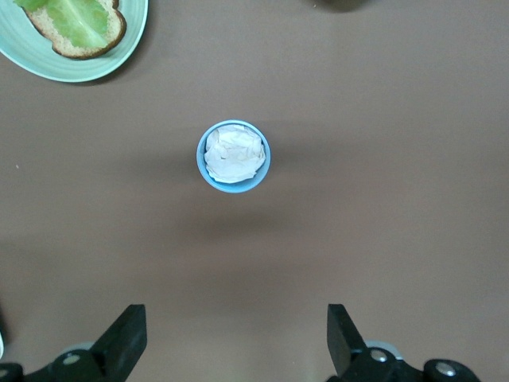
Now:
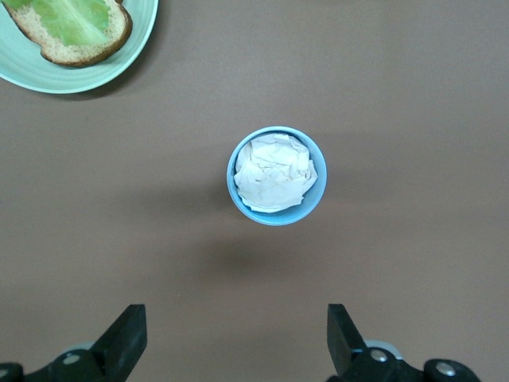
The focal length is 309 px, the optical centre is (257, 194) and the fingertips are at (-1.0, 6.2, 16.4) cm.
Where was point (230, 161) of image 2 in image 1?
[200, 143]
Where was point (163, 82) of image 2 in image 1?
[151, 74]
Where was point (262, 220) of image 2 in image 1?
[222, 188]
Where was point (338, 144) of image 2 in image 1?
[292, 130]
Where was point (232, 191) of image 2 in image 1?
[201, 166]
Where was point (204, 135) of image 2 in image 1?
[184, 119]
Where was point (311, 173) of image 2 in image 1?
[262, 154]
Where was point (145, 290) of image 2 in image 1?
[137, 241]
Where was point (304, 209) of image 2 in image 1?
[254, 182]
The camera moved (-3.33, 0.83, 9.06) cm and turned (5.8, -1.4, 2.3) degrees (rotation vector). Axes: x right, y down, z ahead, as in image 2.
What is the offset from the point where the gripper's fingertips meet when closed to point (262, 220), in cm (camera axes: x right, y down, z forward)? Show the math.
In image 1: (222, 188)
Lens distortion: small
With the camera's turn undone = (222, 188) rotated by (-5.8, 1.4, -2.3) degrees = (230, 221)
Parallax in x = 230 - 262 = -32 px
Pixels from centre = 230 - 257 = -27 px
Depth = (focal length · move right - pixels from centre · move ahead) / parallax = (309 · (-3.33) - (-27) · 9.06) / (-32) = (-1028.97 - (-244.62)) / (-32) = -784.35 / (-32) = 24.5 cm
Right of the camera = (x - centre x) · depth / focal length = (262 - 257) · 24.5 / 309 = 0.4 cm
Down from the camera = (y - centre y) · depth / focal length = (220 - 194) · 24.5 / 309 = 2.1 cm
From the fingertips = (right, down, depth) - fingertips = (0.4, 2.1, 24.5) - (-1.0, 6.2, 16.4) = (1.4, -4.1, 8.1) cm
Between the fingers? no
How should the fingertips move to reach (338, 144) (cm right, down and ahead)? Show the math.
In image 1: (292, 130)
Lens distortion: small
With the camera's turn undone = (292, 130) rotated by (-5.8, 1.4, -2.3) degrees = (297, 160)
Parallax in x = 297 - 338 = -41 px
Pixels from centre = 297 - 257 = 40 px
Depth = (focal length · move right - pixels from centre · move ahead) / parallax = (309 · (-3.33) - 40 · 9.06) / (-41) = (-1028.97 - 362.4) / (-41) = -1391.37 / (-41) = 33.9 cm
Right of the camera = (x - centre x) · depth / focal length = (338 - 257) · 33.9 / 309 = 8.9 cm
Down from the camera = (y - centre y) · depth / focal length = (144 - 194) · 33.9 / 309 = -5.5 cm
From the fingertips = (right, down, depth) - fingertips = (8.9, -5.5, 33.9) - (-1.0, 6.2, 16.4) = (9.9, -11.7, 17.5) cm
Between the fingers? no
